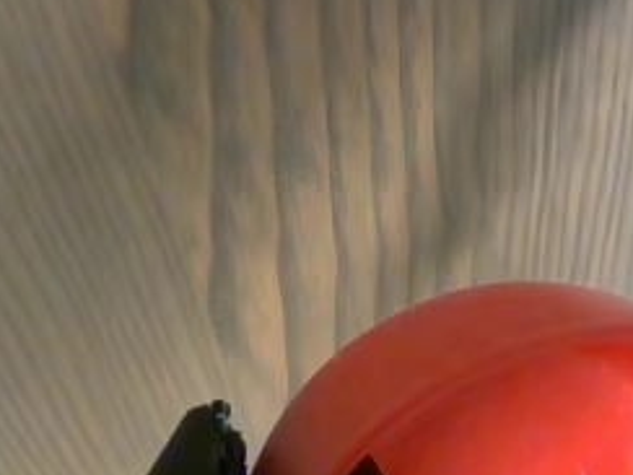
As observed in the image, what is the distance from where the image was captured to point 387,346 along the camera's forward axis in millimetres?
92

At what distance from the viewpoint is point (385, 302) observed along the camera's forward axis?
0.833 feet

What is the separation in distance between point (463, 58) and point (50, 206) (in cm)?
10.5

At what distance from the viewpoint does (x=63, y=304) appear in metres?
0.20

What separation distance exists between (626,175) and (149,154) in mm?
154

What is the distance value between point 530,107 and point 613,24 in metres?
0.03

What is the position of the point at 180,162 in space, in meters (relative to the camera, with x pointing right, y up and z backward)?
(-0.031, 0.017, -0.192)

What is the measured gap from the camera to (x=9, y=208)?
0.18 m

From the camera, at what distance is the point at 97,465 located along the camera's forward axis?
246mm

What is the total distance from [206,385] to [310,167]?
0.07m

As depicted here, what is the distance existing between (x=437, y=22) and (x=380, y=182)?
4.6 centimetres

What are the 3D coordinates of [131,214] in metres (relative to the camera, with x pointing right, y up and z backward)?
(-0.043, 0.006, -0.195)

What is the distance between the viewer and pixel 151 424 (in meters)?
0.24

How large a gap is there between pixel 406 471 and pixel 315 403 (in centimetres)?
2.1

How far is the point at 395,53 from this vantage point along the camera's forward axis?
0.20 metres

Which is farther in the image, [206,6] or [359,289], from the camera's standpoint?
[359,289]

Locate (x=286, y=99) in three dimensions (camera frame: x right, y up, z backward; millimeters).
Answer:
(-7, 32, -193)

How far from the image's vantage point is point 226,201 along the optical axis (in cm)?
20.5

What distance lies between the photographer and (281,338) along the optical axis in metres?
0.24

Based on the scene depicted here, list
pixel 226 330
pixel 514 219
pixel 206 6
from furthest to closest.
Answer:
1. pixel 514 219
2. pixel 226 330
3. pixel 206 6

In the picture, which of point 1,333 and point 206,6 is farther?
point 1,333

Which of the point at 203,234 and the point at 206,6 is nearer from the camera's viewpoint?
the point at 206,6

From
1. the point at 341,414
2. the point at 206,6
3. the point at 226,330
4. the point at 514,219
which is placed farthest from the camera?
the point at 514,219
